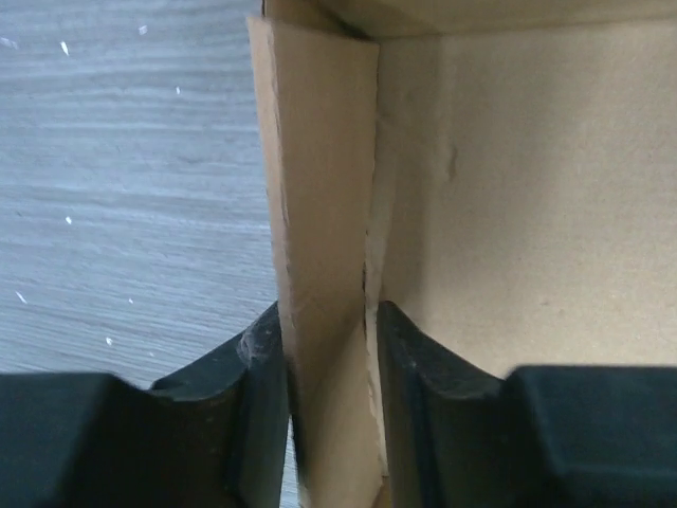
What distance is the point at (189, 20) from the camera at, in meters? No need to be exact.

0.13 m

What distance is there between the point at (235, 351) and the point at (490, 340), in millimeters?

98 mm

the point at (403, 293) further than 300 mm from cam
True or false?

false

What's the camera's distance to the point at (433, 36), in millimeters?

120 mm

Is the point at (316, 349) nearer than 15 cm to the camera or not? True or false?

true

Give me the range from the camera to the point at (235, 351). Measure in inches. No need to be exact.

4 in

